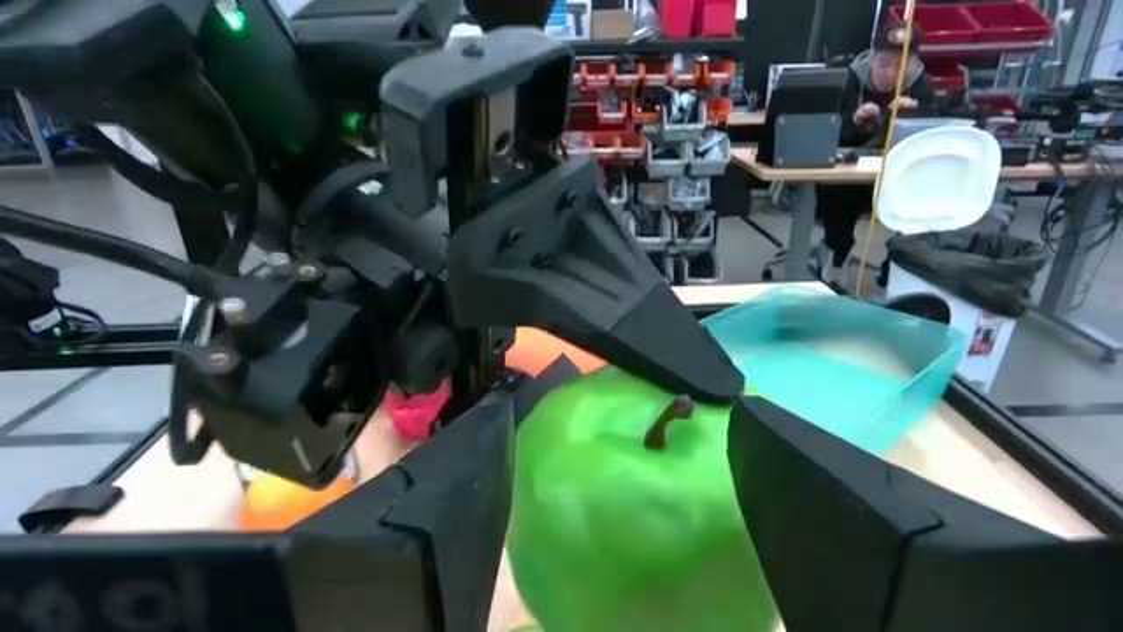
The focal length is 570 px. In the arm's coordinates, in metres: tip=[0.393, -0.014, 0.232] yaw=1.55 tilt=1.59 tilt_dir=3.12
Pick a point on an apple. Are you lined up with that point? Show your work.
Apple: pixel (634, 501)
Spot straight below the gripper: (618, 558)
Gap right in the picture ≈ 0.004 m
Gap up in the picture ≈ 0.006 m
Picture right, in the arm's axes = (cos(yaw), sin(yaw)) = (cos(1.55), sin(1.55)) = (0.021, 1.000)
Picture up, in the arm's axes = (-sin(yaw), cos(yaw)) = (-1.000, 0.021)
Move = gap right · picture right + gap up · picture up = 0.004 · (0.021, 1.000) + 0.006 · (-1.000, 0.021) = (-0.006, 0.004) m
New position = tip + move = (0.393, -0.014) + (-0.006, 0.004) = (0.387, -0.010) m
Length of the move = √((-0.006)² + 0.004²) = 0.007 m
Lined up (within 0.02 m)? 0.007 < 0.02, so yes
